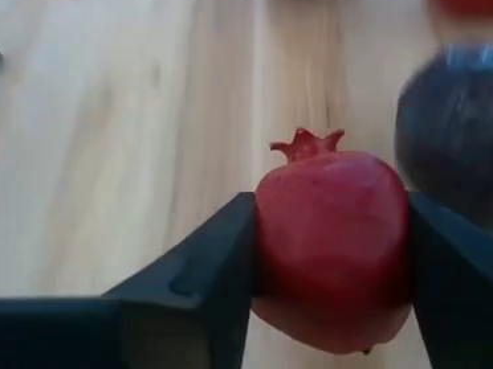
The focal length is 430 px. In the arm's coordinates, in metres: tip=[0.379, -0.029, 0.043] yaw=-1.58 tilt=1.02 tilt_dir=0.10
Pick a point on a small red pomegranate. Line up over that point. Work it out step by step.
Small red pomegranate: pixel (332, 243)
Going straight down, the gripper lands at: (334, 213)
Error right in the picture ≈ 0.000 m
Error up in the picture ≈ -0.015 m
Picture right, in the arm's axes = (cos(yaw), sin(yaw)) = (cos(-1.58), sin(-1.58)) = (-0.009, -1.000)
Picture up, in the arm's axes = (-sin(yaw), cos(yaw)) = (1.000, -0.009)
Move = error right × picture right + error up × picture up = 0.000 × (-0.009, -1.000) + (-0.015) × (1.000, -0.009) = (-0.015, 0.000) m
New position = tip + move = (0.379, -0.029) + (-0.015, 0.000) = (0.364, -0.029) m
Length of the move = √((-0.015)² + 0.000²) = 0.015 m
Lined up before moving (within 0.02 m)? 0.015 < 0.02, so yes
